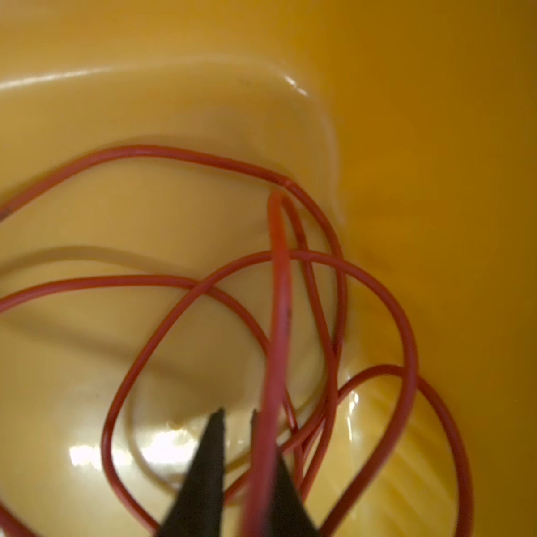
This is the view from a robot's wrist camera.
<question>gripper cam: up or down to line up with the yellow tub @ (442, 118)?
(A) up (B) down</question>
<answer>(A)</answer>
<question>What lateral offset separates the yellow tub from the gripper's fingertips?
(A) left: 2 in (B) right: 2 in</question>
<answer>(B)</answer>
